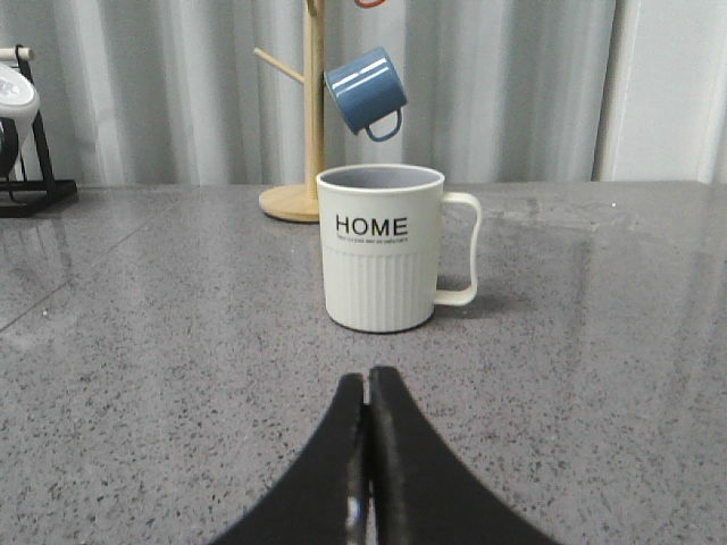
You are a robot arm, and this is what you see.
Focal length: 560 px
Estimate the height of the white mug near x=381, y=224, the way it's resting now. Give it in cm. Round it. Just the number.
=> 10
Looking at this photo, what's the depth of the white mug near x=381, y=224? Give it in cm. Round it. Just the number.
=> 34
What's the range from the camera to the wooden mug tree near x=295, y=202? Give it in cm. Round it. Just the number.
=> 63
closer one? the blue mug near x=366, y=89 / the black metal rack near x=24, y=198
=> blue mug
